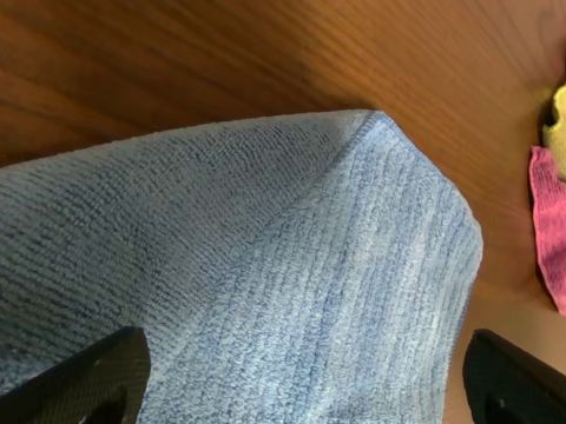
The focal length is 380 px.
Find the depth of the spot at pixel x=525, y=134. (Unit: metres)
0.330 m
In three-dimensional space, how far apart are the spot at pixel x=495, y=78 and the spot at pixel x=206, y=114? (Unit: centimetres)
25.0 cm
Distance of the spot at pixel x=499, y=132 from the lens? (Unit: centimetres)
29.5 cm
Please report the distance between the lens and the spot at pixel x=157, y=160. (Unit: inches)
4.7 in
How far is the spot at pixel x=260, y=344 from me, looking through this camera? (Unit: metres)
0.155 m
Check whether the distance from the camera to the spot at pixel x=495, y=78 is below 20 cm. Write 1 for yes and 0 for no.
0
